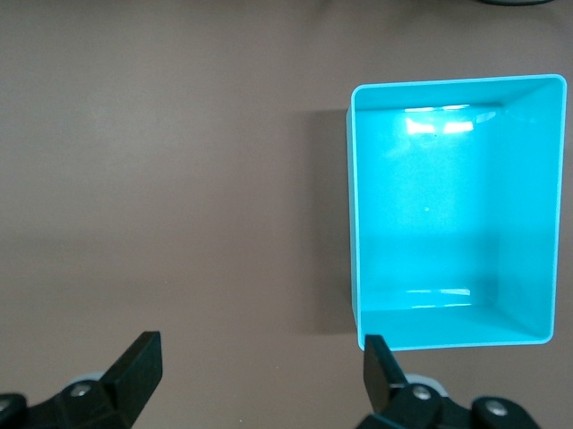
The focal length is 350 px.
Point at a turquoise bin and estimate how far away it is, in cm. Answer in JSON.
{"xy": [457, 160], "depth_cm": 49.2}
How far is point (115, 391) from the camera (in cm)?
11.2
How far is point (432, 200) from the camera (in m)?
0.500
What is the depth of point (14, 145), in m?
0.494
